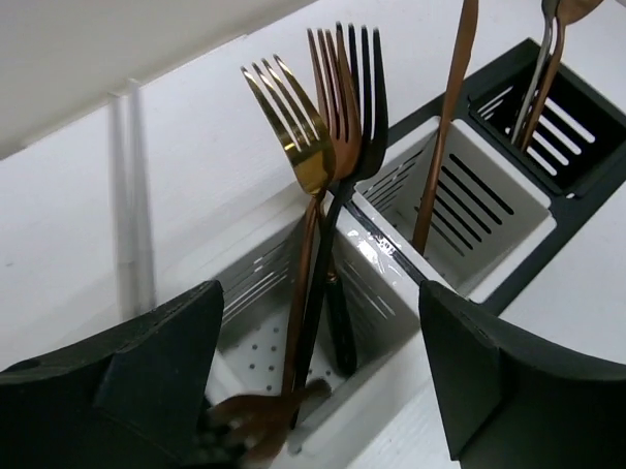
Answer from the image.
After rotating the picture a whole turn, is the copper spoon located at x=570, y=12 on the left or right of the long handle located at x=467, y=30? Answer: Right.
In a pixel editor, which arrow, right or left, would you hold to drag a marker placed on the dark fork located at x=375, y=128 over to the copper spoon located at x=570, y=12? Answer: Right.
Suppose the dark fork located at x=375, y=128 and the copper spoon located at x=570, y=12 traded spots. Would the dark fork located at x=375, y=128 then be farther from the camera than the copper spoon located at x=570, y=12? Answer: Yes.
